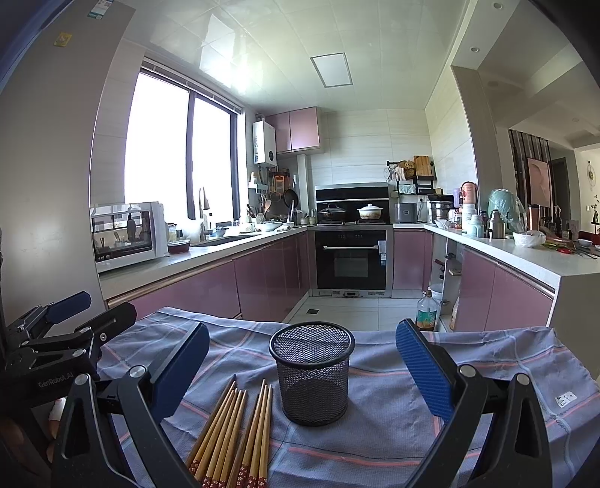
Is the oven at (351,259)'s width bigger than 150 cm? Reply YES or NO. NO
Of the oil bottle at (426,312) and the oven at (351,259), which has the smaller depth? The nearer to the camera, of the oil bottle at (426,312) and the oven at (351,259), is the oil bottle.
